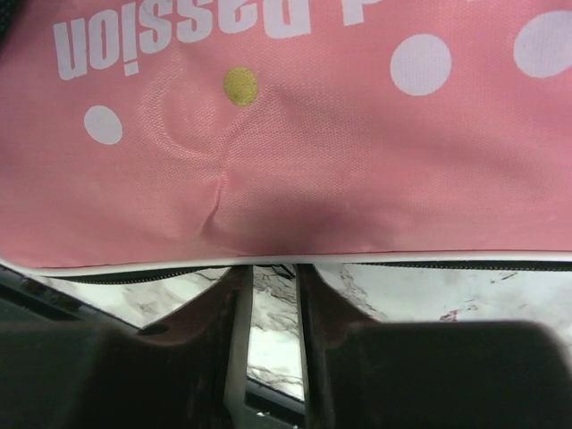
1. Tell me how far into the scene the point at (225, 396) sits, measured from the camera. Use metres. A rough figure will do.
0.07 m or so.
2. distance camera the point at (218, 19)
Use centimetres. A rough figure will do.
8 cm from the camera.
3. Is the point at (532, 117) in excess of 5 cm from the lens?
Yep
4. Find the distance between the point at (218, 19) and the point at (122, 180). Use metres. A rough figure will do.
Straight line: 0.05 m.
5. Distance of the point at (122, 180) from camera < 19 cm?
Yep
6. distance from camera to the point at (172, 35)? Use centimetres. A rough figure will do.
I'd say 8 cm.
